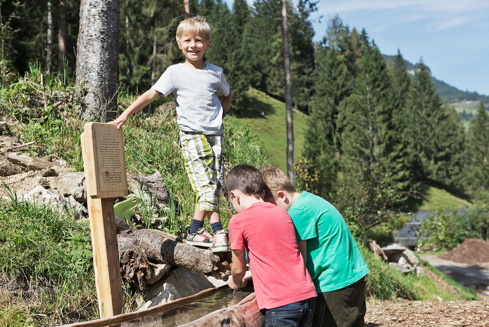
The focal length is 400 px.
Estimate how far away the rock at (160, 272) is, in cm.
335.5
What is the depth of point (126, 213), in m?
3.750
